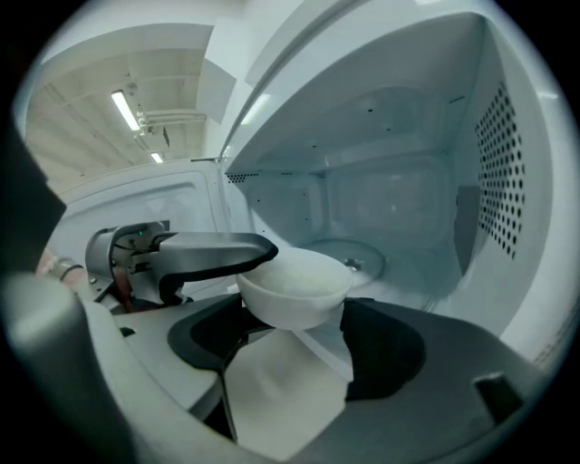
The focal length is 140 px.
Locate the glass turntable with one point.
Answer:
[349,259]

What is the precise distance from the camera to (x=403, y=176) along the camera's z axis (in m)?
0.20

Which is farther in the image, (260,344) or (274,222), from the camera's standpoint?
(274,222)

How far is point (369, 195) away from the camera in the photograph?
26.9 centimetres

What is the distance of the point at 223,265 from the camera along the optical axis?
77 mm

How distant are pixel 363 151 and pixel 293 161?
0.420 ft

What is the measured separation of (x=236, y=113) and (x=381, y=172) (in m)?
0.55

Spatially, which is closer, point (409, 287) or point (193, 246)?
point (193, 246)

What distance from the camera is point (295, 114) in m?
0.08

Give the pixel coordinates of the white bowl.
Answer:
[295,285]

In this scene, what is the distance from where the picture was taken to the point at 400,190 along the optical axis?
0.699 ft

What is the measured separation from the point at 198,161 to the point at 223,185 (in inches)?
2.20

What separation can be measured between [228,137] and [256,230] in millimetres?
173

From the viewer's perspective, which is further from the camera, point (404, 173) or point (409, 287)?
point (404, 173)

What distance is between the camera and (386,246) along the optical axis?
0.24m

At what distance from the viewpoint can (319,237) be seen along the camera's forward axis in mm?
342

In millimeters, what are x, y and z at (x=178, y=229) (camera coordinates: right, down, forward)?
(-179, 0, 181)

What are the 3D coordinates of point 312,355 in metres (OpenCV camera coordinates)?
(0.024, 0.143, 0.122)

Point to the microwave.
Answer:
[508,180]

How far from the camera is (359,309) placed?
6.7cm
